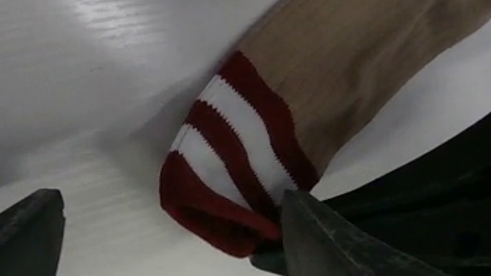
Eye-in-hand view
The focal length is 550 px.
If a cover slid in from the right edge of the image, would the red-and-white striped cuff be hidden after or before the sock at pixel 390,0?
after

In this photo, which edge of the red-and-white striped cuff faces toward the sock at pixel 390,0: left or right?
right

